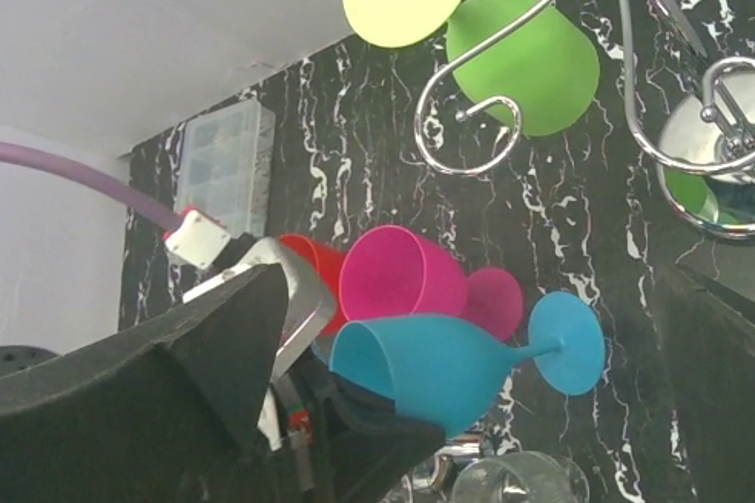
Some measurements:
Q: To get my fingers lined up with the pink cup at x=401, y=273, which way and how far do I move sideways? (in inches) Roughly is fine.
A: 2 left
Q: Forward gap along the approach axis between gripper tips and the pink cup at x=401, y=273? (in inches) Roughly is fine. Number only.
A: 9
